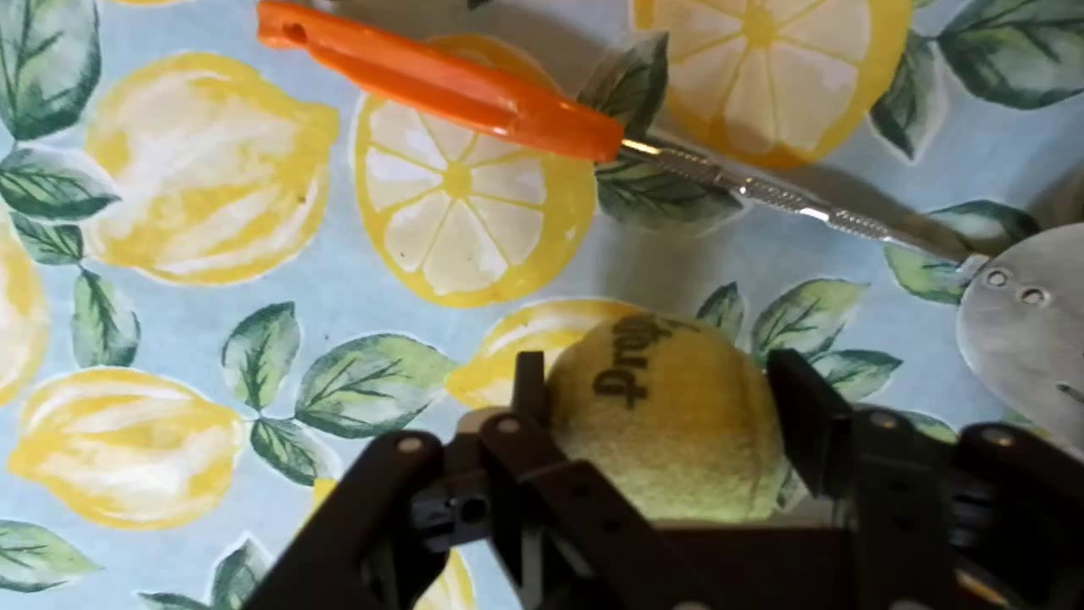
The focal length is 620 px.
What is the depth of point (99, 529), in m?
0.239
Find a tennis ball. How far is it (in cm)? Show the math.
Pixel: (669, 424)
Edge pixels: (577, 340), (777, 498)
Size in pixels = √((777 - 577)² + (498 - 340)²) = 255 px
Actual size ≈ 6.2 cm
Distance = focal length · actual size / size in pixels = 620 · 6.2 / 255 = 15.1 cm
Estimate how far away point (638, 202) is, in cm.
19.0
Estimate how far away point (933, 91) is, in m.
0.176
